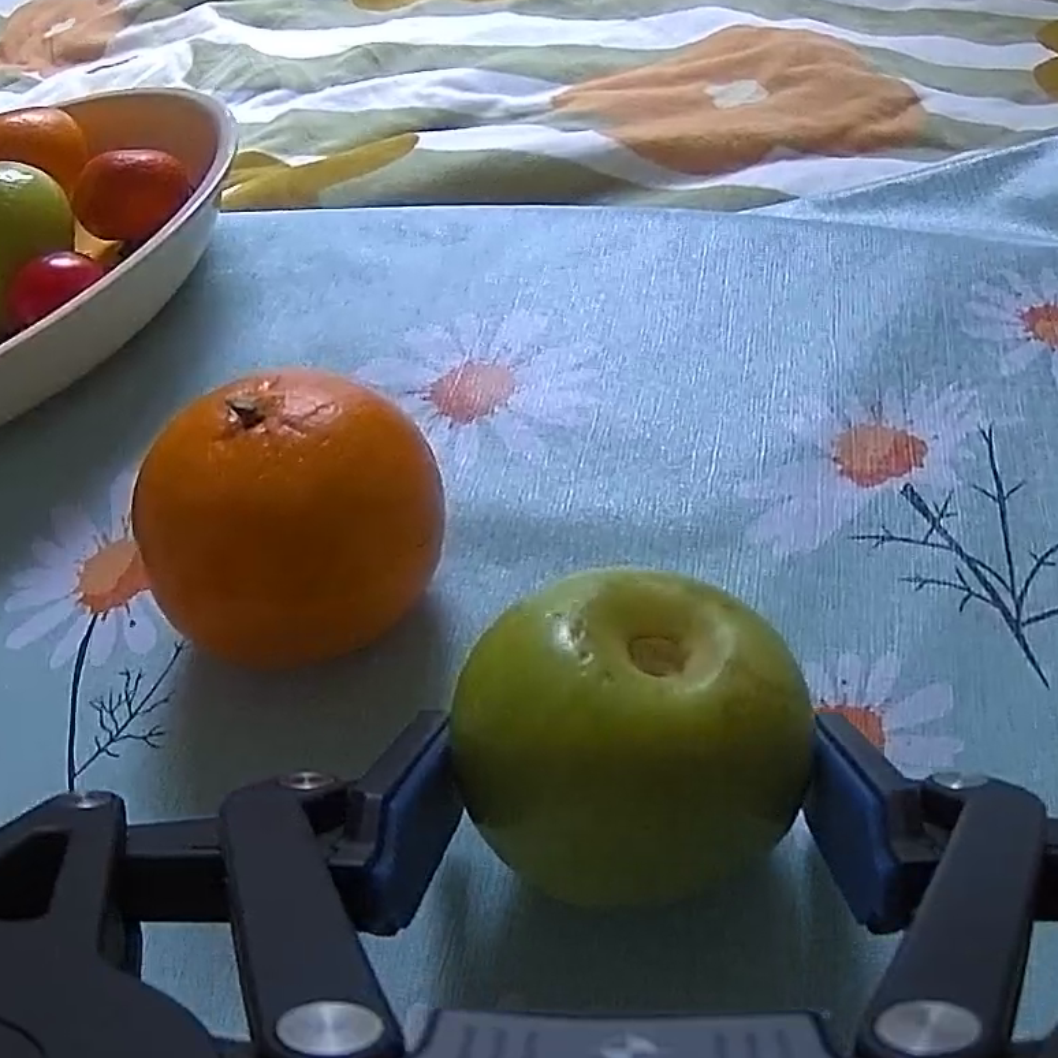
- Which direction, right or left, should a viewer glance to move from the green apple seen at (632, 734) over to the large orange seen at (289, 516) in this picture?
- Left
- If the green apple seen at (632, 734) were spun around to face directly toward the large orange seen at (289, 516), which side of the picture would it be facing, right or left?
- Left
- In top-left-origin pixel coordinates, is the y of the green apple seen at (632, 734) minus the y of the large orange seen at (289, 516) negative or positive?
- Positive
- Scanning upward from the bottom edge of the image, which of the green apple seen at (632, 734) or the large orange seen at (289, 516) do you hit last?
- The large orange
